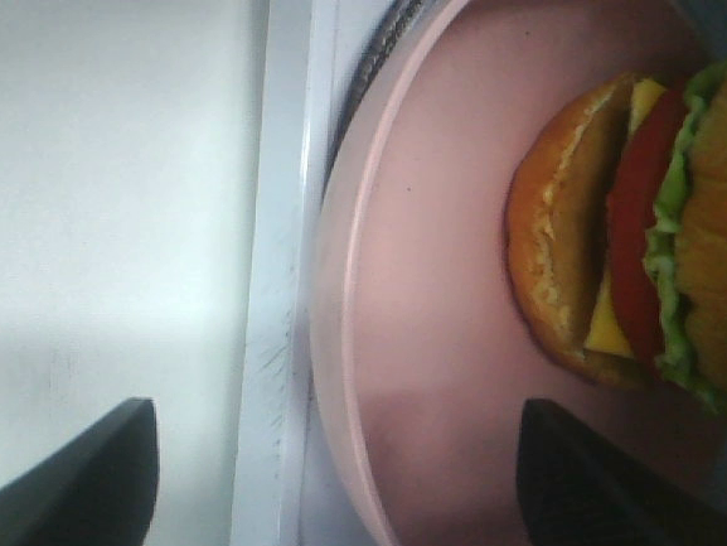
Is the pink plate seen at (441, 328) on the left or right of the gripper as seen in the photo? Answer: right
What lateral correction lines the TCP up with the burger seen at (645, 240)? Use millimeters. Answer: That's 83mm to the right.
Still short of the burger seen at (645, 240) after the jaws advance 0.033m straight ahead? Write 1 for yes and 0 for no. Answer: 1
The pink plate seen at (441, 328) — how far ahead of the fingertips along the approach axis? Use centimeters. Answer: Looks like 8.3cm.
